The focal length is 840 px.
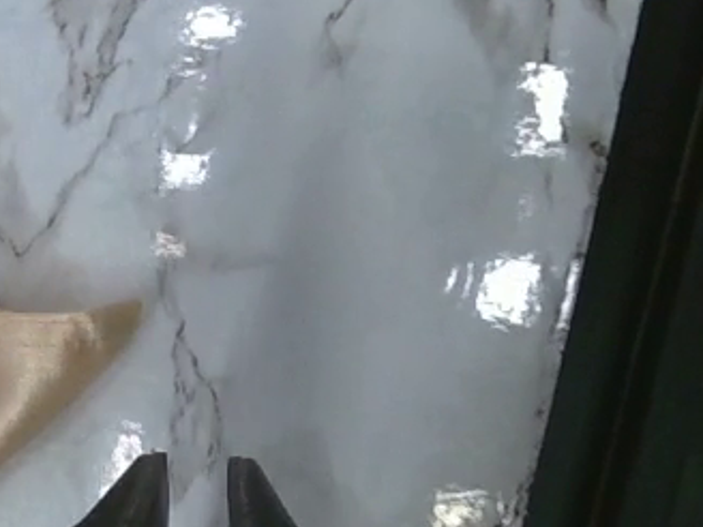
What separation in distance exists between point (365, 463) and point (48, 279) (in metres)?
0.082

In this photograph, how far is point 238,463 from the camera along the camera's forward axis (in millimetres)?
143

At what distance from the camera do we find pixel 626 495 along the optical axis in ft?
0.597

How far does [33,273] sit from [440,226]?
3.56 inches

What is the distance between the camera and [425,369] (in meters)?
0.185

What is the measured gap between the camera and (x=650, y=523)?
181 mm

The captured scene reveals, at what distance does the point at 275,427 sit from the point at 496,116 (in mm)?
82

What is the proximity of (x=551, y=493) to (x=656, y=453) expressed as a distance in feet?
0.075

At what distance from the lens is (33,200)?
183mm

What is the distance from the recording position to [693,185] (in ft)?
0.618

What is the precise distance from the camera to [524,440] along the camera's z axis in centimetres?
18.5

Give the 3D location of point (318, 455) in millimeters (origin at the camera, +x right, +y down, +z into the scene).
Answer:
(-7, 42, 182)

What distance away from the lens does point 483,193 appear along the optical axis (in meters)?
0.189

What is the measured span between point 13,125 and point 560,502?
146 millimetres

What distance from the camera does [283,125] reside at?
187 mm

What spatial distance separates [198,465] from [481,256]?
7.7 centimetres

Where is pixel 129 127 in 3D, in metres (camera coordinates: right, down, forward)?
(-0.049, -0.030, 0.185)

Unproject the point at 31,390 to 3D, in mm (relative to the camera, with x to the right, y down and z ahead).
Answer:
(-72, 28, 179)
